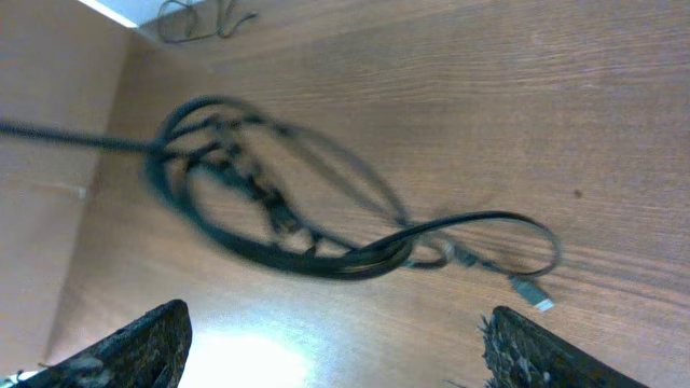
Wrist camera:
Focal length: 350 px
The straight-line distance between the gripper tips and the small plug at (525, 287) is twenty-five centimetres.
